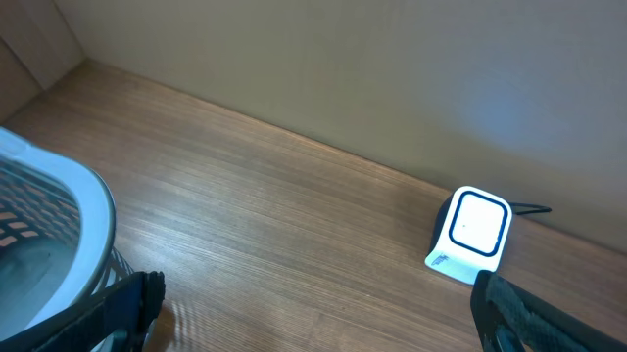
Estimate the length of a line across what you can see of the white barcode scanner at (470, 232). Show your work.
True span: about 13.9 cm
Edge pixels: (456, 278), (483, 191)
Span in the image = sqrt((483 - 456)^2 + (278 - 191)^2) = 91 px
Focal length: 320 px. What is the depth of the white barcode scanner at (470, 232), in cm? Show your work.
Distance from the camera = focal length * true span / span in the image = 320 * 13.9 / 91 = 48.9 cm
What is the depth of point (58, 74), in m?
0.624
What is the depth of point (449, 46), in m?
0.384
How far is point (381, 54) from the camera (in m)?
0.426
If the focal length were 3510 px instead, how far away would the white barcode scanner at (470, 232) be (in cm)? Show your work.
Distance from the camera = focal length * true span / span in the image = 3510 * 13.9 / 91 = 536.1 cm
